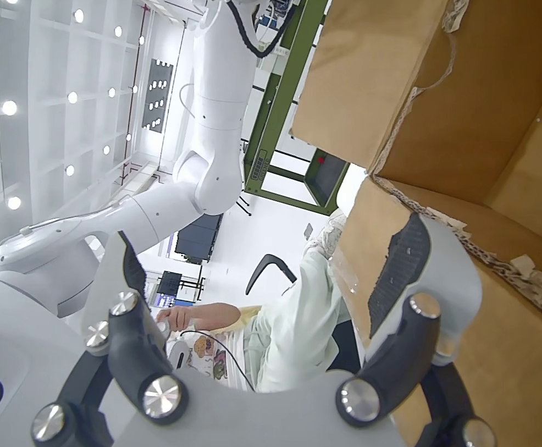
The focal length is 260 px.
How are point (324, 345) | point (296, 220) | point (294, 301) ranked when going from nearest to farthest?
point (324, 345), point (294, 301), point (296, 220)

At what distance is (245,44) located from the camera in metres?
0.31

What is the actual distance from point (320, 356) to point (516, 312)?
1.626 feet

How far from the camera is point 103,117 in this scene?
5.69 meters

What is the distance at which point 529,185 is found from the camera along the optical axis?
9.81 inches

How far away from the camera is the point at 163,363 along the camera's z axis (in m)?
0.07

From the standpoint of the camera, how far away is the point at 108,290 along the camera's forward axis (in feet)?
0.29

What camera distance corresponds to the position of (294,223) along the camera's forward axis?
2619 mm

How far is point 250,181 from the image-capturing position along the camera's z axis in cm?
90.0

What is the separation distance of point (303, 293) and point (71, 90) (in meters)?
6.20

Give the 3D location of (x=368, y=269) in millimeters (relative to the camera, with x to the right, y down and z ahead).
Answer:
(88, 42, 243)

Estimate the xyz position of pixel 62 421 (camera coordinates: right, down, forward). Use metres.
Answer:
(-0.050, 0.048, 0.059)

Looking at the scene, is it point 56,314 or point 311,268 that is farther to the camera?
point 311,268

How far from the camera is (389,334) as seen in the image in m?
0.07

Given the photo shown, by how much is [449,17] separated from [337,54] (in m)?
0.11

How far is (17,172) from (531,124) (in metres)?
6.12

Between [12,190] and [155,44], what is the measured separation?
171.12 inches

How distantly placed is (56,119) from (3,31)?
1.55 meters

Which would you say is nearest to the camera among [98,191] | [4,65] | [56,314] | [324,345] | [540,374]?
[540,374]

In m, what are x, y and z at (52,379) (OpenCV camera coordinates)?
(-0.178, 0.127, 0.203)

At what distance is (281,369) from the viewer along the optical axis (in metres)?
0.54

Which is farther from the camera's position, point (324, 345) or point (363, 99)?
point (324, 345)

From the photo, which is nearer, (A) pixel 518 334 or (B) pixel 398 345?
(B) pixel 398 345
